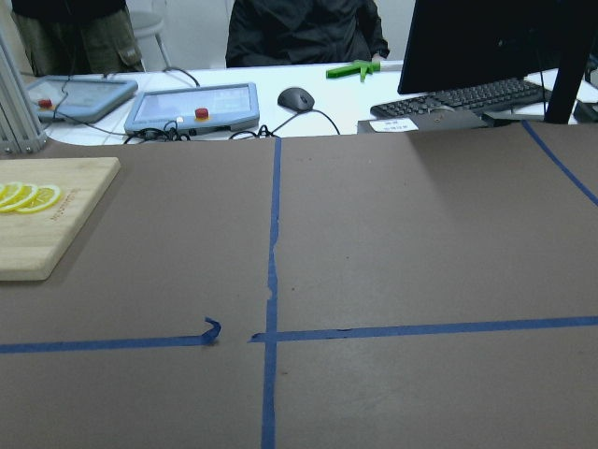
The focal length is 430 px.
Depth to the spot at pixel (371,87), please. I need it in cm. 114.4 cm
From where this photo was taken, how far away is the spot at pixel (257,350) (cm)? 37.5 cm
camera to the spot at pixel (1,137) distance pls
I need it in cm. 65.3 cm
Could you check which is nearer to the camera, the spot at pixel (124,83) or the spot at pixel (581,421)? The spot at pixel (581,421)
